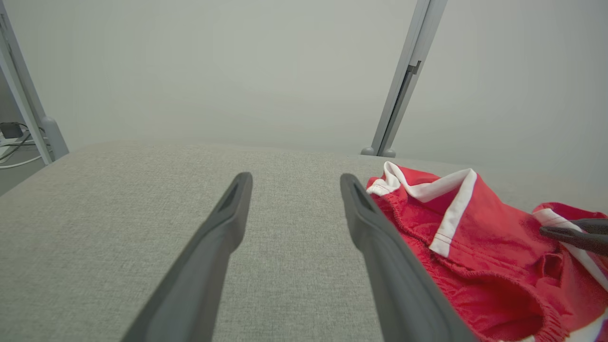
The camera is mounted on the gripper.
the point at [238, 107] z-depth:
0.649 metres
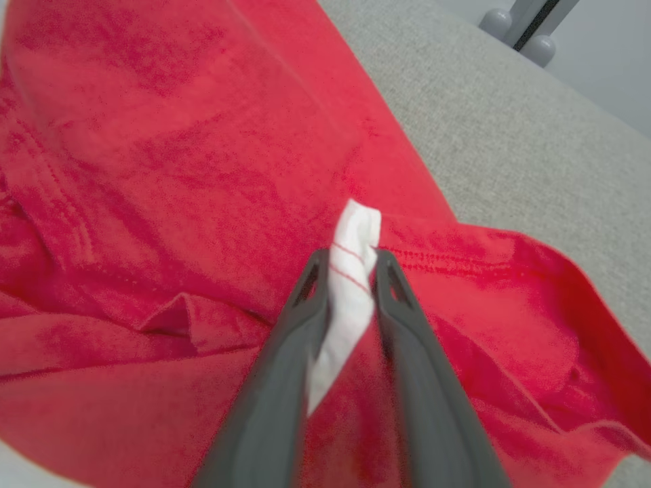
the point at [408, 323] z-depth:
0.072 metres
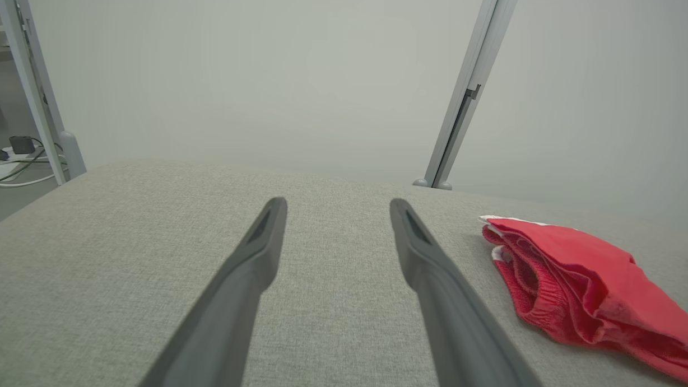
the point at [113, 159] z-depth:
0.755 metres
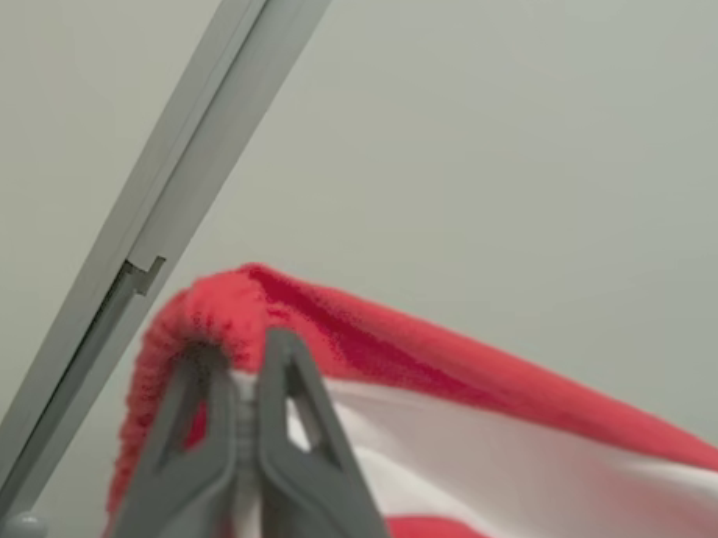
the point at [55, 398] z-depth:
0.574 metres
